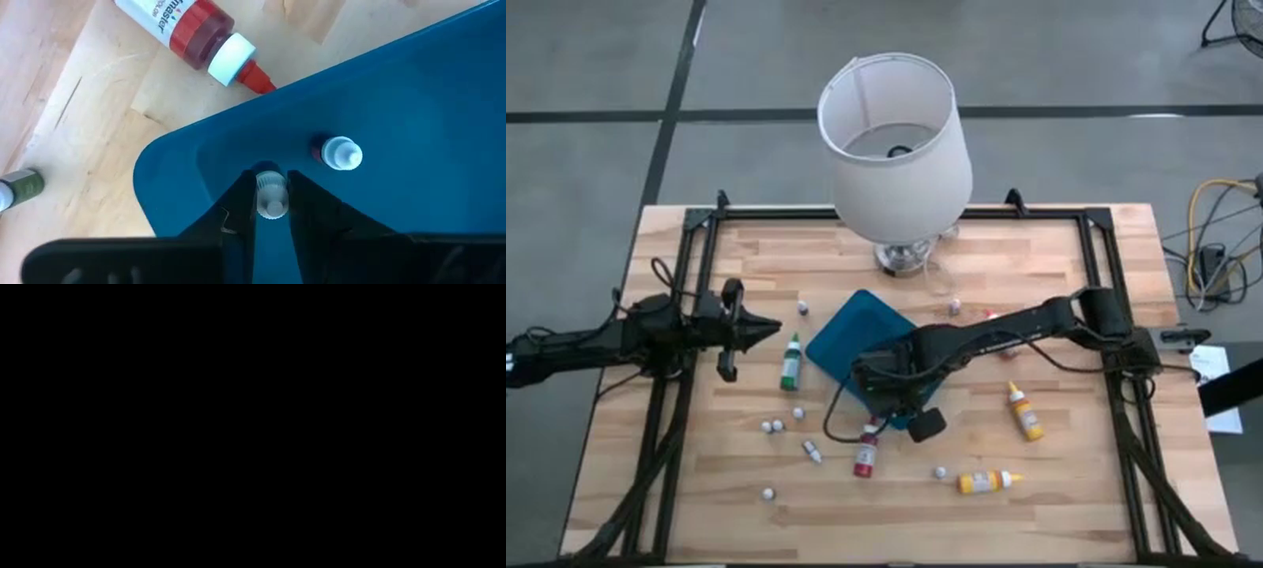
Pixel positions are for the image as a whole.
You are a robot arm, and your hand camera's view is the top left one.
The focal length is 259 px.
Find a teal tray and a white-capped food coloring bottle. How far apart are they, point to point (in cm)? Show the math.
Teal tray: at (443, 127), depth: about 16.8 cm
White-capped food coloring bottle: at (270, 192), depth: about 9.8 cm
Offset across the image: about 12.2 cm
Depth offset = 16.8 - 9.8 = 7.0 cm
Straight-line distance = sqrt(offset across the image^2 + depth offset^2) = sqrt(12.2^2 + 7.0^2) = 14.1 cm
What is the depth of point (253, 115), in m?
0.162
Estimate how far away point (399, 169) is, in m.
0.170
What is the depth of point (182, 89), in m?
0.161
